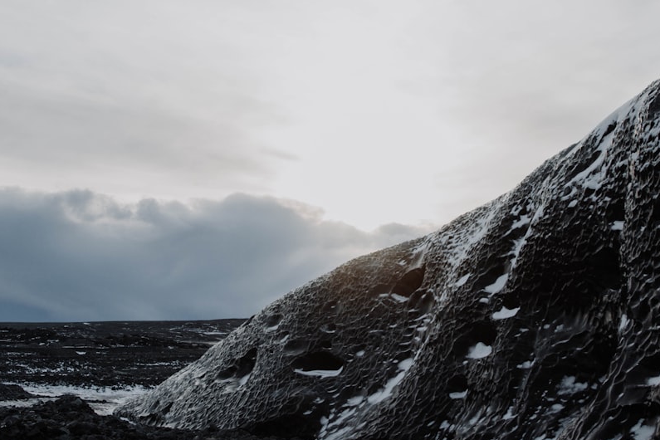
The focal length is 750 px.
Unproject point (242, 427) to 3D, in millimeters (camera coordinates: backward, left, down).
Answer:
(-21614, 2498, 5921)

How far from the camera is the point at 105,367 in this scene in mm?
47043

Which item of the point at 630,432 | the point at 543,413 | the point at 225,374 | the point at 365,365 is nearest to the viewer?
the point at 630,432

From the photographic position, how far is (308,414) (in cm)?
2098

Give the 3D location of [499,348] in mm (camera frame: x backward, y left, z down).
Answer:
(-17165, -3888, 2945)

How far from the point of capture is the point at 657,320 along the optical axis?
43.8 ft

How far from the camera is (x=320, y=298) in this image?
80.4 feet

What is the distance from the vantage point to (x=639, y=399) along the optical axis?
511 inches

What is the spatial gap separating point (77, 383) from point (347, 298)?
19168mm

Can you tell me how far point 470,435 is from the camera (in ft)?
53.3

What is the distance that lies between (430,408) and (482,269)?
373 centimetres

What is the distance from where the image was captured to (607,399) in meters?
13.6

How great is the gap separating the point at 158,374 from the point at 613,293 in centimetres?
3354

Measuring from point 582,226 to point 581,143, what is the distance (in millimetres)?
2697

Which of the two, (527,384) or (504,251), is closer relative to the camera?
(527,384)

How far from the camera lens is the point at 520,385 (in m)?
16.2

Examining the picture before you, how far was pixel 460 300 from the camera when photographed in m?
19.1

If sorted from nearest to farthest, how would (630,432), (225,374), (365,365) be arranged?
(630,432) → (365,365) → (225,374)

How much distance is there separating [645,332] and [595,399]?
158 cm

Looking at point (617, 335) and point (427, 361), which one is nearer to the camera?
point (617, 335)

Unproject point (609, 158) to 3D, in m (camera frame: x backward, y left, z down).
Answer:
(-16.49, -6.22, -1.36)

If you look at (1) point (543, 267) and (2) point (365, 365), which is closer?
(1) point (543, 267)

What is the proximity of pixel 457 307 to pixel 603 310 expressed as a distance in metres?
4.44
